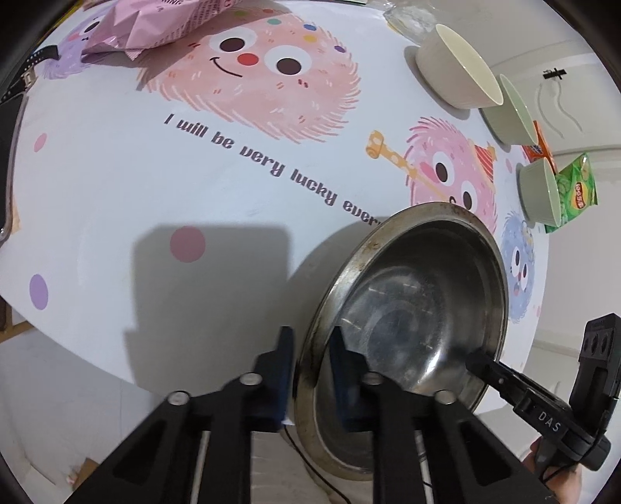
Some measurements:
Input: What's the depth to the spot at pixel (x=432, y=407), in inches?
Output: 2.5 inches
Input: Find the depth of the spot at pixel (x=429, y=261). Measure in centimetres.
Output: 15.7 centimetres
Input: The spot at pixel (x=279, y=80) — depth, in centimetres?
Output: 12.8 centimetres
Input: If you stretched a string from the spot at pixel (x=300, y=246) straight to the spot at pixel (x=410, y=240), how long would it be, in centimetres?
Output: 6.8 centimetres
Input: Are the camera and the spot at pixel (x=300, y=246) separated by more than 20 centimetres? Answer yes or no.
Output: no
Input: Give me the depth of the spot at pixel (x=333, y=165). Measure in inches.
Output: 5.8 inches
